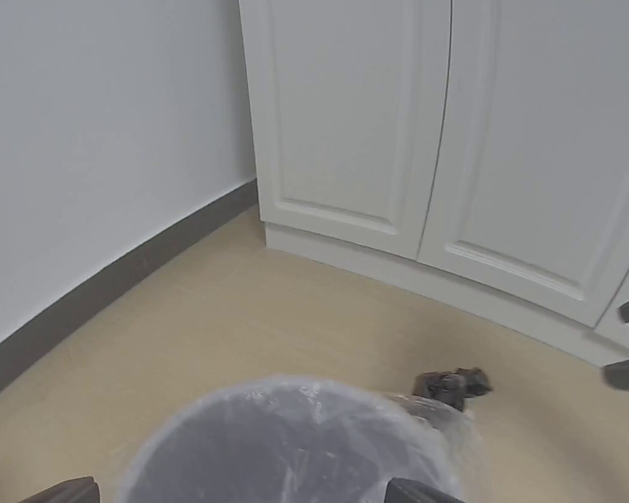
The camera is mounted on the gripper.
the spot at pixel (342, 338) depth from viewpoint ... 23.8 inches
closer: the spot at pixel (119, 383) or the spot at pixel (432, 136) ... The spot at pixel (119, 383)
the spot at pixel (442, 363) z-depth ... 22.1 inches
nearest pick (the spot at pixel (214, 133), the spot at pixel (497, 459)) ... The spot at pixel (497, 459)
